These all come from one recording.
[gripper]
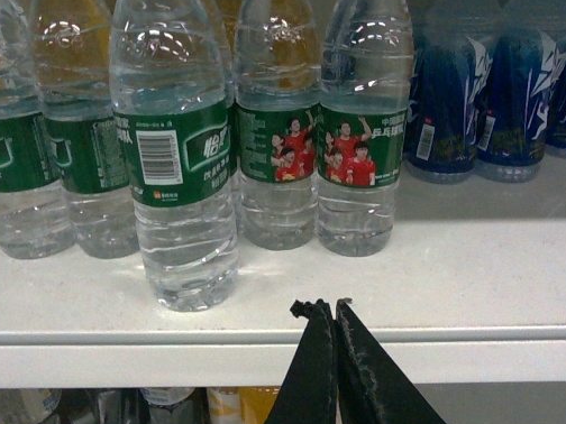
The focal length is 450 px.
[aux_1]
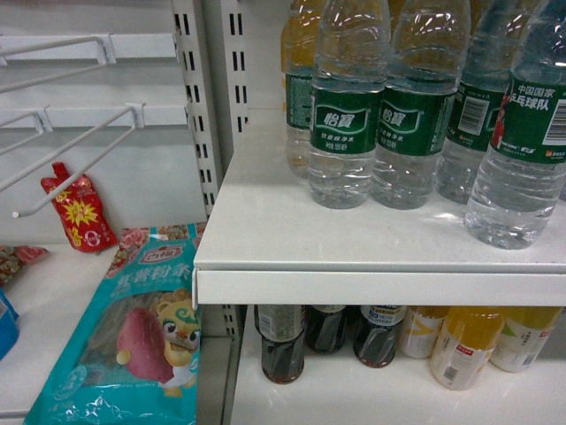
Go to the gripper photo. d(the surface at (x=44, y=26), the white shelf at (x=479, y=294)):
34 cm
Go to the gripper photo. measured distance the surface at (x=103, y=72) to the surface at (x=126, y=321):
16 cm
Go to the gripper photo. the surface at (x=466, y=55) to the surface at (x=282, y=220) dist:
23 cm
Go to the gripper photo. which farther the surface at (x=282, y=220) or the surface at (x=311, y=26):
The surface at (x=282, y=220)
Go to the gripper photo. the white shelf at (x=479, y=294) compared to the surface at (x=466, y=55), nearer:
The white shelf at (x=479, y=294)
